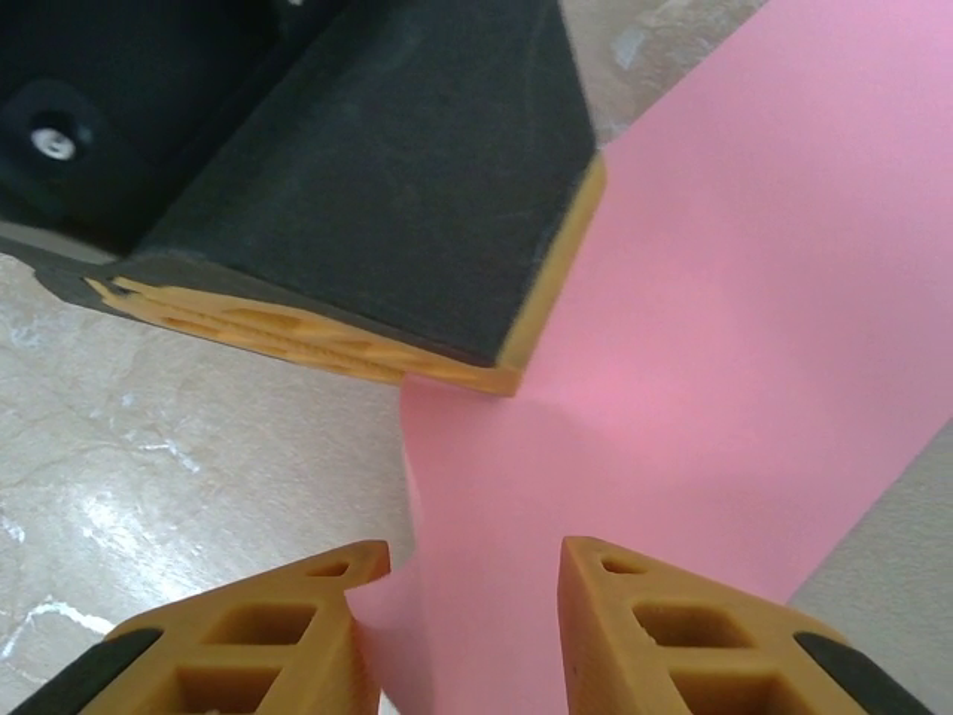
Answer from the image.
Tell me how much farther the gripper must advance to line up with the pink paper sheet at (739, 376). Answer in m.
0.055m.
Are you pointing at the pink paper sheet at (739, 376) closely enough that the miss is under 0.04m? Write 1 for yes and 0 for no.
0
